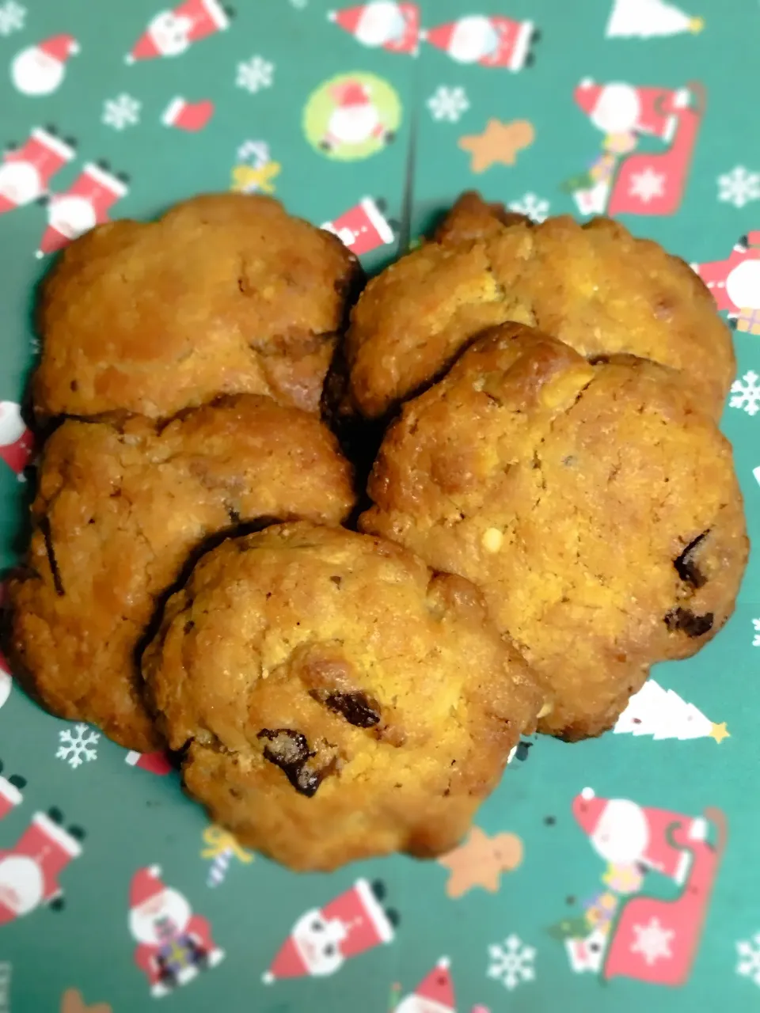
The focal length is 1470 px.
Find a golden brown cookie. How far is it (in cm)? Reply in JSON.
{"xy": [570, 513], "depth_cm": 25.8}
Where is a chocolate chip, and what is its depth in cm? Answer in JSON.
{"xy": [294, 759], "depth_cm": 24.7}
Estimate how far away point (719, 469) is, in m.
0.262
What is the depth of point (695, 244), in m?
0.321
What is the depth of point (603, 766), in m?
0.290
